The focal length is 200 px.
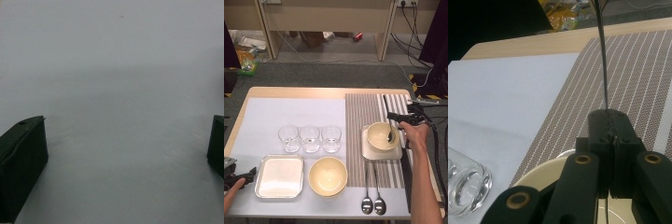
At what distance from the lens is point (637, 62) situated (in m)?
0.258

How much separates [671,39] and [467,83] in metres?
0.419

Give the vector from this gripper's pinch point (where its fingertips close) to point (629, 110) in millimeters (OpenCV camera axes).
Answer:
(56, -10, 113)

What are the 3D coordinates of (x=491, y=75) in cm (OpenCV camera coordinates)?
(-14.1, -7.7, 44.4)

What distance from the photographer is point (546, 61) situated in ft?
1.217

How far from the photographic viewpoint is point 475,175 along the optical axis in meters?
0.255

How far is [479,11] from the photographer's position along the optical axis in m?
1.069

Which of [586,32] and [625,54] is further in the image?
[586,32]

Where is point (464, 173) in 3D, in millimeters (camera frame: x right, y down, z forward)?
(-106, 68, 240)

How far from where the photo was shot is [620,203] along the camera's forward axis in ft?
0.506

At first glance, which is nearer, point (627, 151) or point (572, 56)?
point (627, 151)

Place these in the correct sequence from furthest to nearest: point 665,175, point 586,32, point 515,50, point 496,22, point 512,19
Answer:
point 512,19
point 496,22
point 515,50
point 586,32
point 665,175

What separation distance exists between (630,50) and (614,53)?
24 millimetres

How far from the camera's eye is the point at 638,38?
0.282 m

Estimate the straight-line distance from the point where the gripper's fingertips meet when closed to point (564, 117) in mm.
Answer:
162

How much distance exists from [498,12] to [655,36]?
111.3 cm

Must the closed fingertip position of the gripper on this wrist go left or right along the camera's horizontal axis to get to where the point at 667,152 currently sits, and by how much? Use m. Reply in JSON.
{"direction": "right", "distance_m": 0.076}

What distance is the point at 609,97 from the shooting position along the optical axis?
0.250m

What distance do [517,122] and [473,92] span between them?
0.176 m

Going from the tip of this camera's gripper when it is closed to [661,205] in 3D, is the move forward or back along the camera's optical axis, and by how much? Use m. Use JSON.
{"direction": "back", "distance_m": 0.059}

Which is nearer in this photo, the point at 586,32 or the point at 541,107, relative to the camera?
the point at 541,107

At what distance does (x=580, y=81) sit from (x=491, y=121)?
16.3 cm

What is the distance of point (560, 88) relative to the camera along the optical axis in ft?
1.012

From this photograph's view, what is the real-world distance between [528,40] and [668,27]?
32.2cm

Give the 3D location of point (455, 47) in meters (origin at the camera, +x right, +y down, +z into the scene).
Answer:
(-0.457, -0.286, 0.955)

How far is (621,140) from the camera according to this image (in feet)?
0.259

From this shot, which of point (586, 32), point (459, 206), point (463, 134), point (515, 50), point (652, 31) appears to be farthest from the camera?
point (515, 50)
